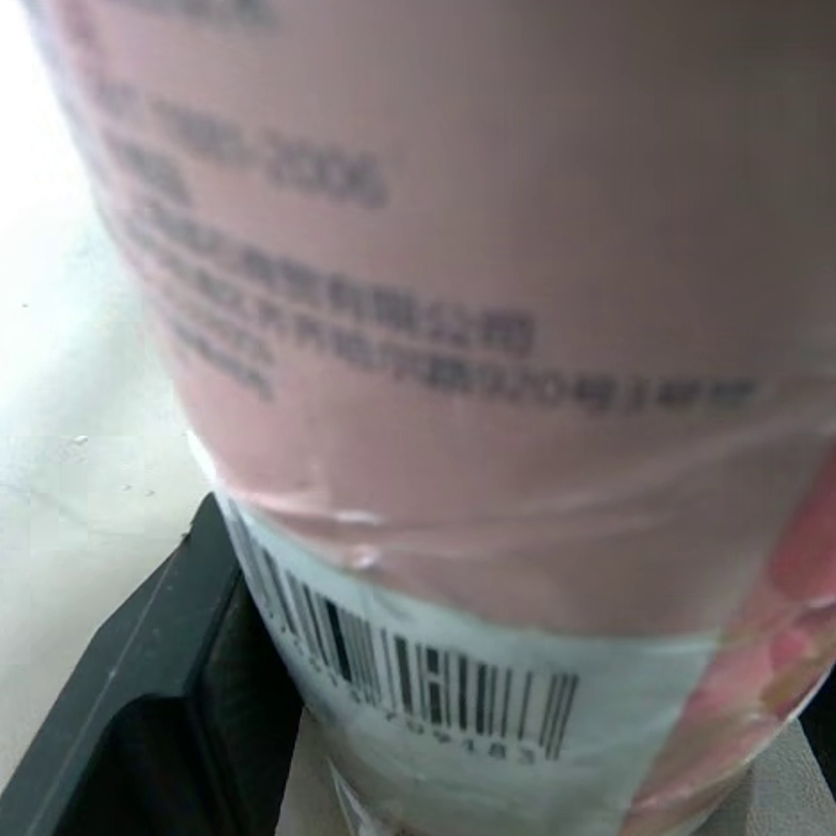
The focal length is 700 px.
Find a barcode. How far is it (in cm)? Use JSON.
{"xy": [426, 674], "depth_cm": 5.3}
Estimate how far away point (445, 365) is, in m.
0.043
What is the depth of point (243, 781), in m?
0.064
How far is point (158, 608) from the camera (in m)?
0.064
